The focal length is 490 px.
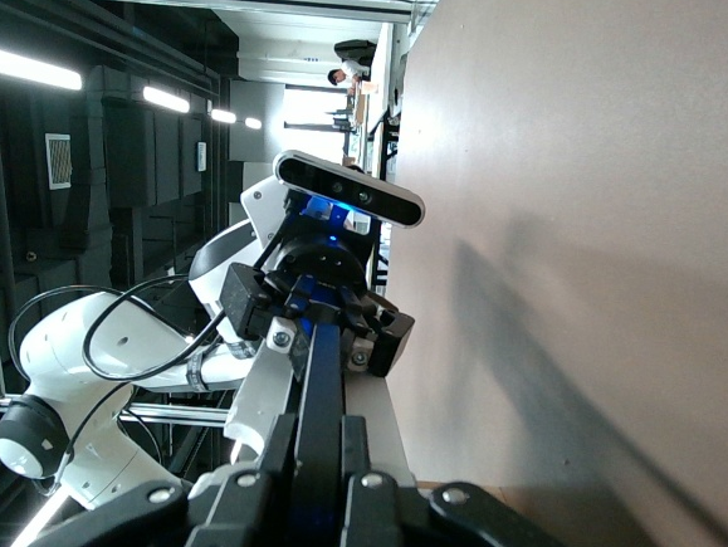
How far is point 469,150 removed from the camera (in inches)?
21.81

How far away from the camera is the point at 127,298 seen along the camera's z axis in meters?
0.537

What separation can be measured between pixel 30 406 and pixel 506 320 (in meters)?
0.601

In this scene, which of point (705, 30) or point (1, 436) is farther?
point (1, 436)

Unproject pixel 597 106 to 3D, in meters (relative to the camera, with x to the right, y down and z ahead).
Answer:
(0.133, -0.096, 0.277)

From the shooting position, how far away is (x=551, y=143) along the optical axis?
33.8 centimetres

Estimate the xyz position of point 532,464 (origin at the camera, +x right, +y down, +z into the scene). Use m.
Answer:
(0.116, 0.132, 0.338)

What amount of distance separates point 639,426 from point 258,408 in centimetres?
17.4

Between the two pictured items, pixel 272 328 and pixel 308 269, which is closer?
pixel 272 328

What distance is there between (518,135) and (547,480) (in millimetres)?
262

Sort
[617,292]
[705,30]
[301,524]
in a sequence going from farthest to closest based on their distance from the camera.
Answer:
[617,292]
[705,30]
[301,524]

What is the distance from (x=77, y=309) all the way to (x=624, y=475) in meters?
0.569

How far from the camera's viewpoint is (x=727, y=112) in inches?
7.21

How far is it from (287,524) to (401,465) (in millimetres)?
49

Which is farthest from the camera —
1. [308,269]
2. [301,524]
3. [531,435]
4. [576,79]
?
[531,435]

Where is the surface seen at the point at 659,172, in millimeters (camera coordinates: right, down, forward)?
(134, -46, 220)

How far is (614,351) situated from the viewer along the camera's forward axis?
0.249 metres

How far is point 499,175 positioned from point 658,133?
0.222 m

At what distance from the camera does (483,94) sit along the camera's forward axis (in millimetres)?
508

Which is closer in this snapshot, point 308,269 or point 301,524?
point 301,524

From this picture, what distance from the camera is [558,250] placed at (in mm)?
318

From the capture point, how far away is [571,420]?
0.290 metres

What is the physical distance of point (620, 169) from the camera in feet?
0.828
